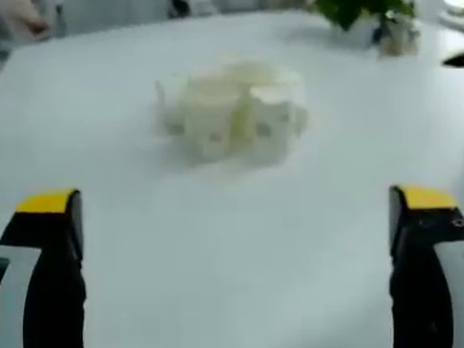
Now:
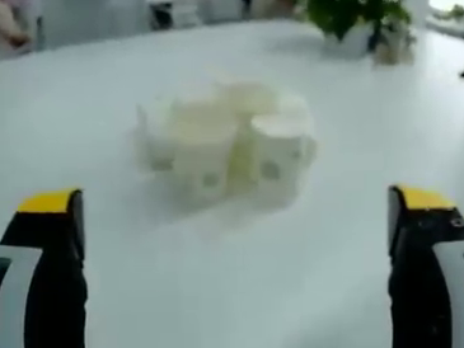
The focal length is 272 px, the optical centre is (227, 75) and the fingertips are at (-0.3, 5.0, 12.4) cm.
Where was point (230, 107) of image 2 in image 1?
[237, 84]
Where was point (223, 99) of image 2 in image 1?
[232, 79]
